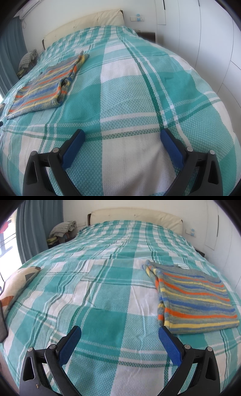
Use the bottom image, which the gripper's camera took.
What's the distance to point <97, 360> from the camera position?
Approx. 10.8cm
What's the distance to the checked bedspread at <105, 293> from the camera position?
Approx. 20.1cm
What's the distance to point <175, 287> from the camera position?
Approx. 19.6cm
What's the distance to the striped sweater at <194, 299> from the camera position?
Approx. 16.9cm
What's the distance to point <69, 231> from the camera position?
Approx. 137.3cm
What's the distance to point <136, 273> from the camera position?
Approx. 25.8cm
